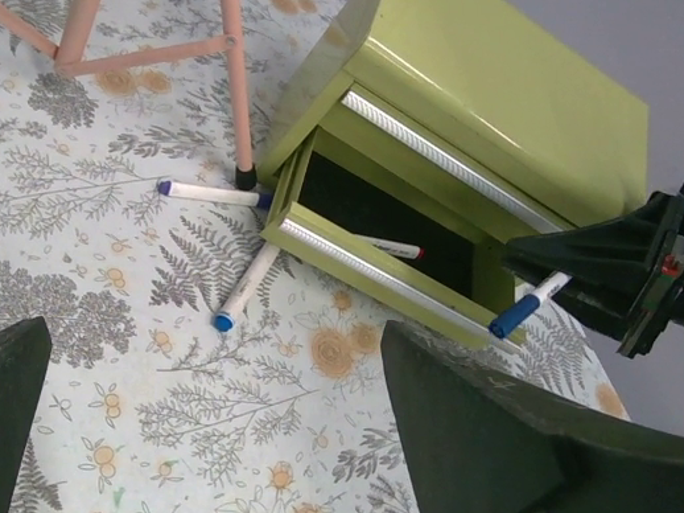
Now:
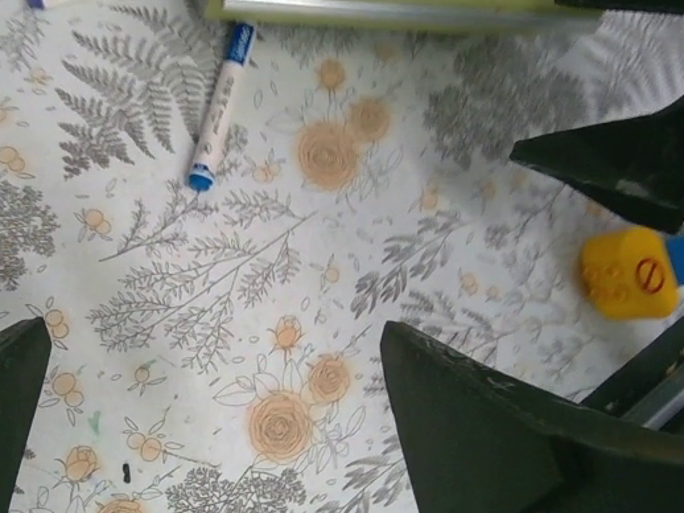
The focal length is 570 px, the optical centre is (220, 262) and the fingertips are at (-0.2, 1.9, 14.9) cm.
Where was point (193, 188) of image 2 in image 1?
[235, 342]
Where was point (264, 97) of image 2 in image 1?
[296, 299]
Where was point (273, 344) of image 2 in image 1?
[270, 481]
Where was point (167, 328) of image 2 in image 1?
[192, 439]
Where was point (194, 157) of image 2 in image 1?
[238, 321]
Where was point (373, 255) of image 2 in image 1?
[354, 437]
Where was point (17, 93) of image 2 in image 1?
[134, 238]
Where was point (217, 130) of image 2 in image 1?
[263, 306]
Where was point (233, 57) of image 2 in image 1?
[279, 265]
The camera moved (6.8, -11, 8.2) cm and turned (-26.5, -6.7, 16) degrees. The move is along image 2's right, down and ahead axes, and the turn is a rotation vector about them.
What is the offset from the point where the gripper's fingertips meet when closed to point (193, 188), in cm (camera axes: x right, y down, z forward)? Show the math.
Match in image 1: (235, 342)
Lens distortion: small
With the camera's turn undone = (235, 342) rotated by (26.5, 6.7, -16) degrees = (289, 56)
Shift in y = 56 − 188 = -132 px
Pixels from centre = 56 − 262 = -206 px
Depth = (focal length × move down − pixels from centre × move ahead) ÷ shift = (570 × (-11) − (-206) × 8.2) ÷ (-132) = (-6270 − (-1689.2)) ÷ (-132) = -4580.8 ÷ (-132) = 34.7 cm
Right of the camera = (x − centre x) × depth ÷ focal length = (193 − 220) × 34.7 ÷ 570 = -1.6 cm
Down from the camera = (y − centre y) × depth ÷ focal length = (188 − 262) × 34.7 ÷ 570 = -4.5 cm
From the fingertips = (right, down, depth) − fingertips = (-1.6, -4.5, 34.7) − (-0.2, 1.9, 14.9) = (-1.4, -6.4, 19.8) cm
Would closing now pinch that exact spot? no
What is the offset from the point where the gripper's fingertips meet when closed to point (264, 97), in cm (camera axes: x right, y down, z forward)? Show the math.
Match in image 1: (296, 299)
Lens distortion: small
With the camera's turn undone = (296, 299) rotated by (26.5, 6.7, -16) degrees = (344, -13)
Shift in y = -13 − 97 = -110 px
Pixels from centre = -13 − 262 = -275 px
Depth = (focal length × move down − pixels from centre × move ahead) ÷ shift = (570 × (-11) − (-275) × 8.2) ÷ (-110) = (-6270 − (-2255)) ÷ (-110) = -4015 ÷ (-110) = 36.5 cm
Right of the camera = (x − centre x) × depth ÷ focal length = (264 − 220) × 36.5 ÷ 570 = 2.8 cm
Down from the camera = (y − centre y) × depth ÷ focal length = (97 − 262) × 36.5 ÷ 570 = -10.6 cm
From the fingertips = (right, down, depth) − fingertips = (2.8, -10.6, 36.5) − (-0.2, 1.9, 14.9) = (3.0, -12.5, 21.6) cm
Would closing now pinch that exact spot? no
